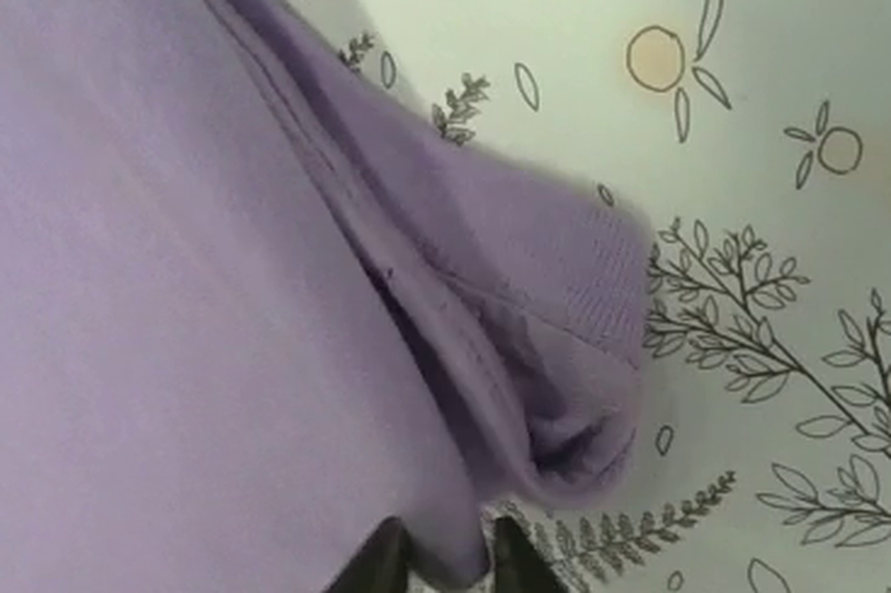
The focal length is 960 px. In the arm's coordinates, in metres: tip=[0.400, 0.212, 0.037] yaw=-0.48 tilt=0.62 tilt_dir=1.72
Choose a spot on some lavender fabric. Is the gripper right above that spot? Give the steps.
Lavender fabric: pixel (86, 307)
Spot straight below the gripper: (448, 536)
Error right in the image ≈ -0.068 m
Error up in the image ≈ 0.030 m
Image right, in the arm's axes = (cos(yaw), sin(yaw)) = (cos(-0.48), sin(-0.48)) = (0.887, -0.462)
Image up, in the arm's axes = (-sin(yaw), cos(yaw)) = (0.462, 0.887)
Move = error right × image right + error up × image up = -0.068 × (0.887, -0.462) + 0.030 × (0.462, 0.887) = (-0.046, 0.058) m
Target = tip + move = (0.400, 0.212) + (-0.046, 0.058) = (0.354, 0.270) m
Length of the move = √((-0.046)² + 0.058²) = 0.074 m
Lined up (within 0.02 m)? 0.074 ≥ 0.02, so no
